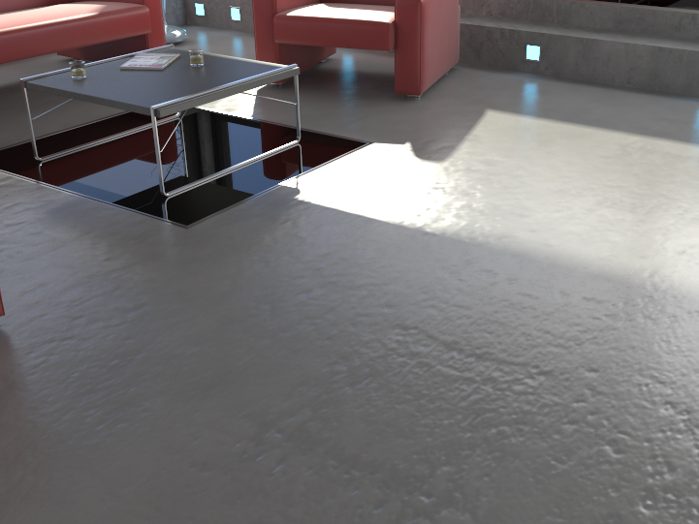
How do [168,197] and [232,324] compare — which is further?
[168,197]

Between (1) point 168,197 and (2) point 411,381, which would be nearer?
(2) point 411,381

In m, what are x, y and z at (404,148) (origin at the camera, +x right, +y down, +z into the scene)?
(0.30, -0.62, 4.65)

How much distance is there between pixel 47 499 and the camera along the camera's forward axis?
222 cm

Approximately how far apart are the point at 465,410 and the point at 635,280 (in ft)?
3.56

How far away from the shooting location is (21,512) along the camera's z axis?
2.17m

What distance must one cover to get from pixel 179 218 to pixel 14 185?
972mm

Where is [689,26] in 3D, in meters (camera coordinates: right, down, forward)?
(2.35, -1.63, 5.76)

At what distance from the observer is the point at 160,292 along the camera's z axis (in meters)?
3.21

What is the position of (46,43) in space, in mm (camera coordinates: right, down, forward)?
(-1840, -1334, 5320)

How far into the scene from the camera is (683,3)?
5.73m

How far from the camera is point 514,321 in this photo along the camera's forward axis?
294 cm

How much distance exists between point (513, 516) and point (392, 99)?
387 centimetres

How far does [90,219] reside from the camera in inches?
151

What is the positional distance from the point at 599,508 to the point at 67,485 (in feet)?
4.40

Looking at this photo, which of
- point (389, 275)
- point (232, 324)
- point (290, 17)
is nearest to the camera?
point (232, 324)

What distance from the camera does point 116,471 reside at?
2.30 metres

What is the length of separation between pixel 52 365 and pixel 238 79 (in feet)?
6.70

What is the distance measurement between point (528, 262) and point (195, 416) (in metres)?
1.49

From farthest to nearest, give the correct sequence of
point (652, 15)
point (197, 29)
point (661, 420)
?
point (197, 29), point (652, 15), point (661, 420)

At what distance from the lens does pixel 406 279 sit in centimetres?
325

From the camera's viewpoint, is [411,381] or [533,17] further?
[533,17]

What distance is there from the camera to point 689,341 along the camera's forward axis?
2793 mm
